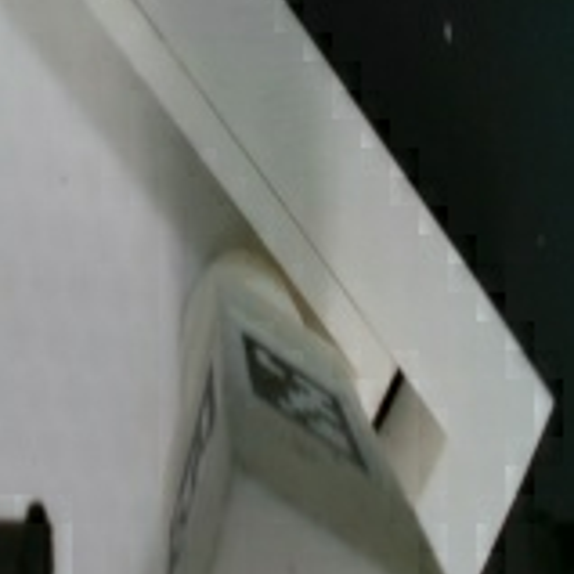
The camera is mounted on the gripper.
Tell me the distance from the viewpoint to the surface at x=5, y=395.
Looks like 15.1 centimeters.
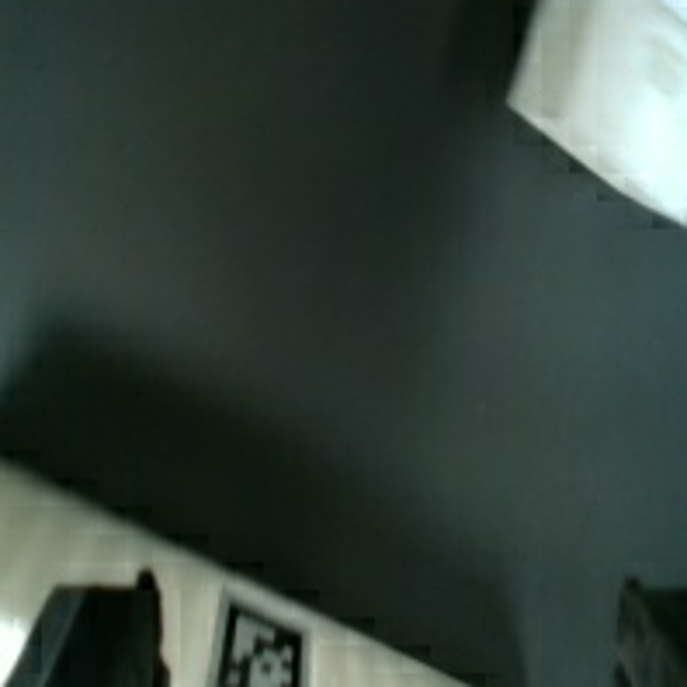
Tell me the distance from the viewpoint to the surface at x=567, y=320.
Looks like 14.2 centimeters.
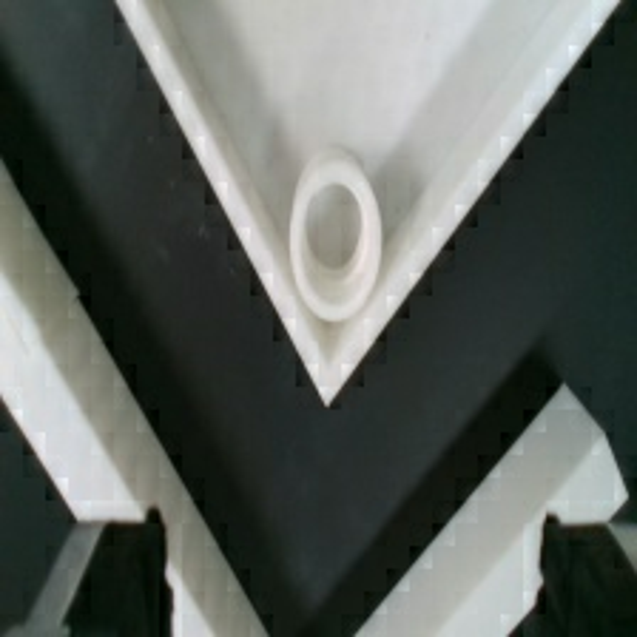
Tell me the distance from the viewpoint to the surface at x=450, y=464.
Looks like 20.8 centimeters.
